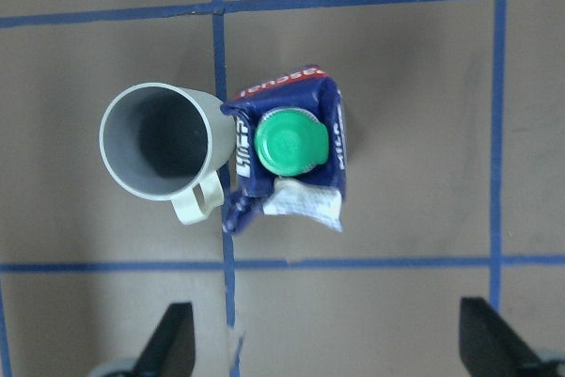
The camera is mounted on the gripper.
(1) Compute the x-y correction (gripper frame, no approach) needed to point the gripper at the cup seen at (167,137). Give it in metres. Reply in plain English.
Solution: 0.124 metres to the left and 0.044 metres up.
(2) how far away is the cup seen at (167,137) from the camera in this shot
Give it in metres. Reply in plain English.
Solution: It's roughly 0.393 metres from the lens.
